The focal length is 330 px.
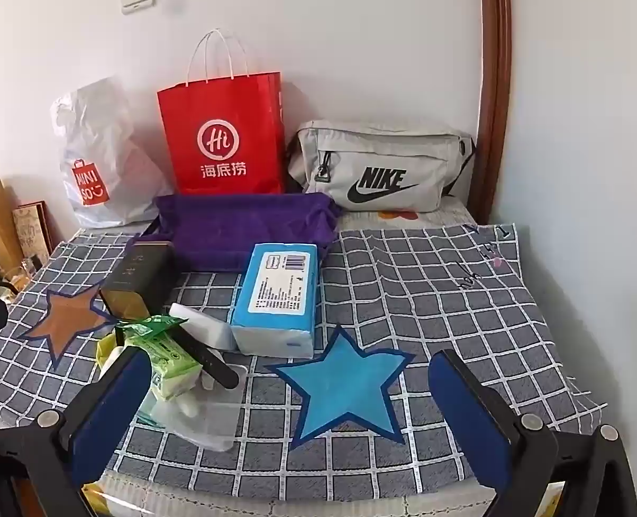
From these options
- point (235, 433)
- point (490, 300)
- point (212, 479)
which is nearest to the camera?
point (212, 479)

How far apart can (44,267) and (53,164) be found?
0.401m

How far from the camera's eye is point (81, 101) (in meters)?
0.427

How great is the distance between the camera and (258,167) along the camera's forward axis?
621 millimetres

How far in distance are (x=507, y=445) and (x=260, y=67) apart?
0.737m

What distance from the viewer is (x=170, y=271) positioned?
1.491 ft

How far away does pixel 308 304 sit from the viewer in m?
0.370

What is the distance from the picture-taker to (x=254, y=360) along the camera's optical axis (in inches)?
14.52

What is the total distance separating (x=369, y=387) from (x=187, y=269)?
1.109 ft

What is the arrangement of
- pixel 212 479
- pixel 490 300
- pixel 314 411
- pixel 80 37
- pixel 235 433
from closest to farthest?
1. pixel 212 479
2. pixel 235 433
3. pixel 314 411
4. pixel 490 300
5. pixel 80 37

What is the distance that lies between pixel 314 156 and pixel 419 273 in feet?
1.019

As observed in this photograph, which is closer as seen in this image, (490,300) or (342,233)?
(490,300)

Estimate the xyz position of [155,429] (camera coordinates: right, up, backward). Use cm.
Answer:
(-17.2, -18.6, -28.4)

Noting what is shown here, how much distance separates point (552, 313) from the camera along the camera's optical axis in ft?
1.677

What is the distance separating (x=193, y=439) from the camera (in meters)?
0.273

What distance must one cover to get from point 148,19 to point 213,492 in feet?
2.801

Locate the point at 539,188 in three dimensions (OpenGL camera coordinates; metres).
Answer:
(0.454, 0.139, -0.542)

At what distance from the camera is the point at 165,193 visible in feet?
2.134

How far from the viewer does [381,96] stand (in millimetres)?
661

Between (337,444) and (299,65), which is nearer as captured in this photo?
(337,444)

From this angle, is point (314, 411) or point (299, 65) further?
point (299, 65)

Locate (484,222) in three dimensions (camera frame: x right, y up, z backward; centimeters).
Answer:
(44.2, 9.3, -78.1)

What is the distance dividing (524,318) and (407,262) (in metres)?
0.213
